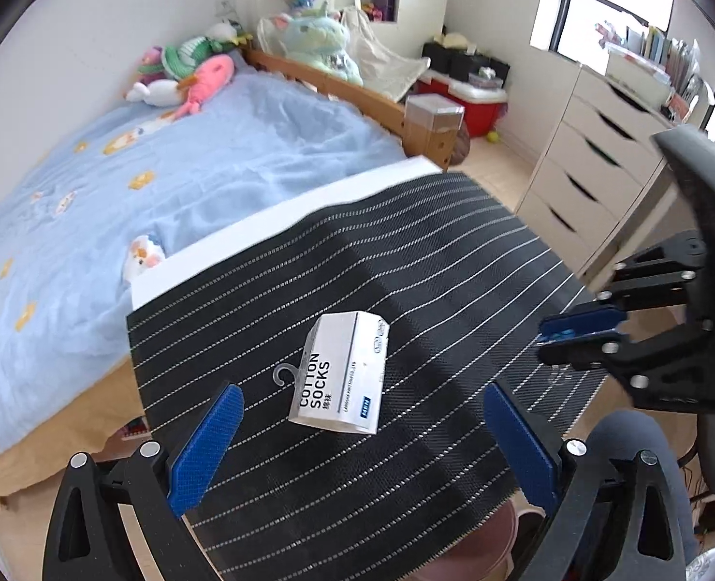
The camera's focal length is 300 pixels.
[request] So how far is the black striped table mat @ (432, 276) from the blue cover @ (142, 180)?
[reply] 61.3 cm
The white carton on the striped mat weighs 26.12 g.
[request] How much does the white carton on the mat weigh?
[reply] It weighs 26.12 g.
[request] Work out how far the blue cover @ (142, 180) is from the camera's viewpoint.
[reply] 48.0 cm
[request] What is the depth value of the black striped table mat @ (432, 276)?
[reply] 25.7 cm
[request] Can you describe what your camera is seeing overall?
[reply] I'm looking down at a small table with a dark striped mat on it, and a small white carton rests on the mat. Behind the table is a bed with light blue bedding and some soft toys, and a white chest of drawers stands to the right. Black gripper parts with blue pads are visible at the edges of the view.
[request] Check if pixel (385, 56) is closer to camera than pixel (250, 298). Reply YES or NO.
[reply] NO
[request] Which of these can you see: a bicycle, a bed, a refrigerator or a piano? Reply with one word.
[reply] Bed
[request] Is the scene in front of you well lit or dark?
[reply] The scene is well lit and bright.
